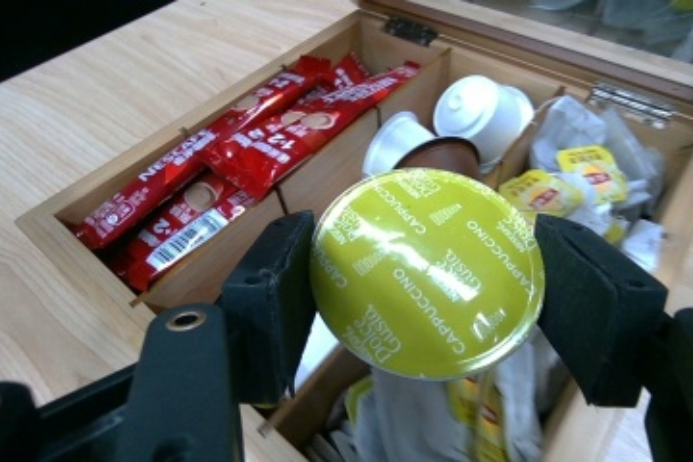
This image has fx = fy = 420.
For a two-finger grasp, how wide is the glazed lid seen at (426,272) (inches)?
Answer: 1.8 inches or so.
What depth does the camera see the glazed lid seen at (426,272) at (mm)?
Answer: Around 82 millimeters.
